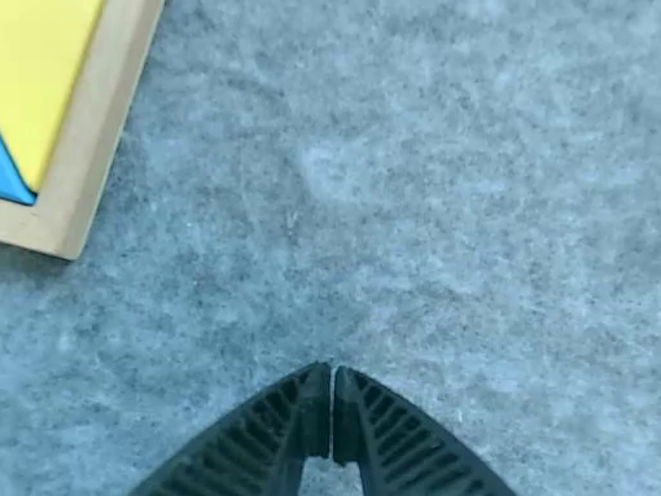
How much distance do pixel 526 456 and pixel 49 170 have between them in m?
0.126

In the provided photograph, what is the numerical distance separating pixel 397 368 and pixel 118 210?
77 mm

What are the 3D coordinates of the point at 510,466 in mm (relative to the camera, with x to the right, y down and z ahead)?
(40, 49, 128)

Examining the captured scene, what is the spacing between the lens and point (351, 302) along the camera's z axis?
137 mm

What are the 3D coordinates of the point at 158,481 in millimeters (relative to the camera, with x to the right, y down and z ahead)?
(-26, 36, 90)

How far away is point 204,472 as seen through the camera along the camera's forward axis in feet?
0.303

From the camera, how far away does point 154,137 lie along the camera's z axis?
0.148 meters

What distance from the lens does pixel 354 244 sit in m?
0.139

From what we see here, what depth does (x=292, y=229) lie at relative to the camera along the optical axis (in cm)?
14.1

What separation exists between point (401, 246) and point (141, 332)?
6.4 cm

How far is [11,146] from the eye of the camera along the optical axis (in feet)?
0.453

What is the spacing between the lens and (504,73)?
144mm

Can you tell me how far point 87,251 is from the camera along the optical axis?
14.4cm

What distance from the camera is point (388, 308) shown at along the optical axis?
0.447 feet

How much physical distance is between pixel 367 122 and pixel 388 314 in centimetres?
4.7

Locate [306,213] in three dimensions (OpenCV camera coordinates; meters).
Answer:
(-0.006, -0.008, 0.142)

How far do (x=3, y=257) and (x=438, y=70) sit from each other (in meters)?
0.115

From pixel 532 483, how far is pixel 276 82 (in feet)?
0.369
